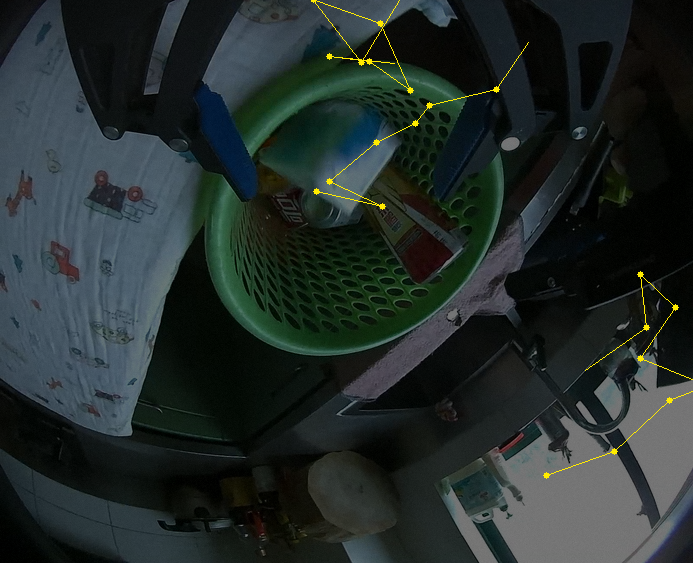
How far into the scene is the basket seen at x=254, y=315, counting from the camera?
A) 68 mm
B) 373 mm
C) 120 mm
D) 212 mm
D

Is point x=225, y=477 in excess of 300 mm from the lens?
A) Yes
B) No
A

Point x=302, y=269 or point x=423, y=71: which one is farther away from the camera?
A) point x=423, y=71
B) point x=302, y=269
B

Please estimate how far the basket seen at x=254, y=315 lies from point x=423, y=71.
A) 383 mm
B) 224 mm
B

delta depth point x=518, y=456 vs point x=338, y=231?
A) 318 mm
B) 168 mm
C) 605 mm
B

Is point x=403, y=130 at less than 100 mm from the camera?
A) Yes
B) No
B

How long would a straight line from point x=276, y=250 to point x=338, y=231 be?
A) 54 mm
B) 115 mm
B

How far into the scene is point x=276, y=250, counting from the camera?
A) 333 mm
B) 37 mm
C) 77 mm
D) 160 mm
A

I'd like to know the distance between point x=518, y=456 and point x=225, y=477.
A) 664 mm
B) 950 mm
B

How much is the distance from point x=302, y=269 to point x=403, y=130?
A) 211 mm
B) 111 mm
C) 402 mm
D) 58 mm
A

